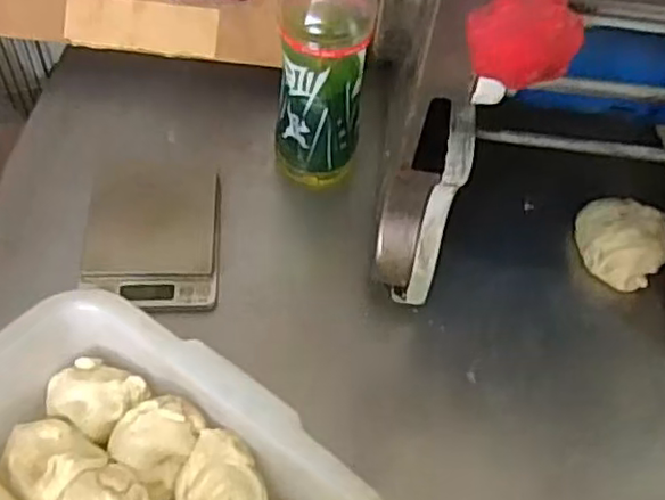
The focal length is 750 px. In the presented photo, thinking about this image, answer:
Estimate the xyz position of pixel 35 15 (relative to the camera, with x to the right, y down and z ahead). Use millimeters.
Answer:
(-271, -214, 670)

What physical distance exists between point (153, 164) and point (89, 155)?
56mm

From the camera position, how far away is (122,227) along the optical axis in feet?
1.993

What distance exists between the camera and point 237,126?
0.680 metres

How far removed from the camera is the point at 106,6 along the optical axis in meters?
0.670

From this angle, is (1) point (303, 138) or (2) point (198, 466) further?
(1) point (303, 138)

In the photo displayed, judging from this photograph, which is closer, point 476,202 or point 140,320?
point 140,320

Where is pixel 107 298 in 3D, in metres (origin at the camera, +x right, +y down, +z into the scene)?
(-0.140, 0.030, 0.464)

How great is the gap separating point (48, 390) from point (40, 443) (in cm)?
4.2

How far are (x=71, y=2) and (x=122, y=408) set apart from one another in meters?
0.391

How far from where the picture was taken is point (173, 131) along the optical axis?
0.676 metres

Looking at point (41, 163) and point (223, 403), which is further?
point (41, 163)

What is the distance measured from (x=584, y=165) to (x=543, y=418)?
24.2 cm

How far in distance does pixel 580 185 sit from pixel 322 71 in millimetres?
277

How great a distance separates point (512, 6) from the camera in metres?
0.293

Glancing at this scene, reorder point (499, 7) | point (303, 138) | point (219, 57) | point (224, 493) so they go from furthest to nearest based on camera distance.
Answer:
point (219, 57) > point (303, 138) > point (224, 493) > point (499, 7)

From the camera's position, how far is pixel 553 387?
0.574m

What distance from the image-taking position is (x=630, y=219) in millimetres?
605

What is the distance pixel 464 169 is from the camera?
17.51 inches

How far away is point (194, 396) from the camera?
471mm

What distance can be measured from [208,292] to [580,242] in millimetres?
302

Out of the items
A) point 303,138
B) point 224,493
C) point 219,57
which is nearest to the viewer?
point 224,493

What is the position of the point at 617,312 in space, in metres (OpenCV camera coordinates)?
(0.222, 0.048, 0.603)
